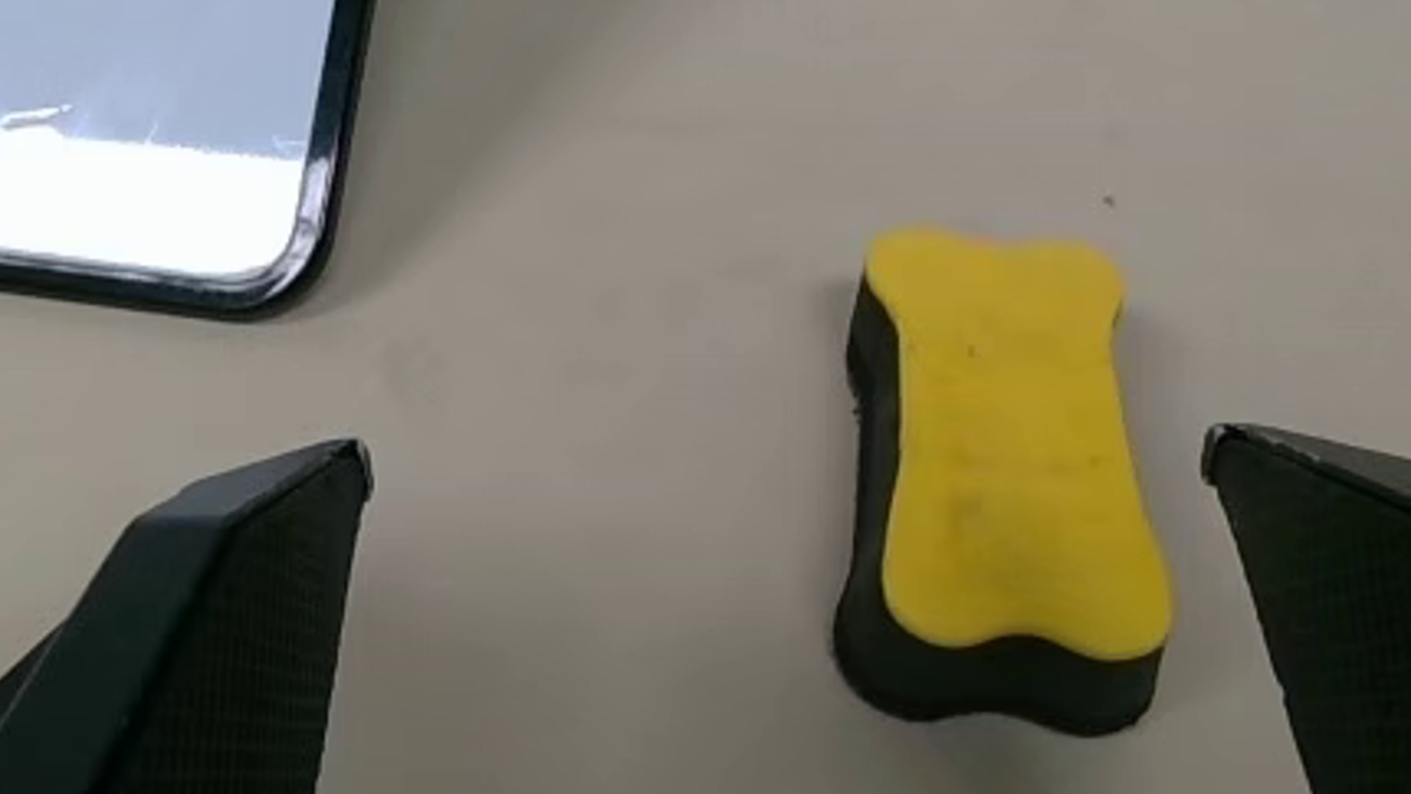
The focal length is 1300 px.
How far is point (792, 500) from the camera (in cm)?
18.1
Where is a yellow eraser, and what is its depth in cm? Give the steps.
Location: (1005, 582)
Opposite edges: (860, 476), (1135, 486)
Apparent size = √((1135 − 860)² + (486 − 476)²) = 275 px
Physical size ≈ 3.3 cm
Depth = focal length × physical size ÷ apparent size = 1300 × 3.3 ÷ 275 = 15.6 cm
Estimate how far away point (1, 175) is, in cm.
19.0
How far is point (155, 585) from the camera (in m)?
0.072
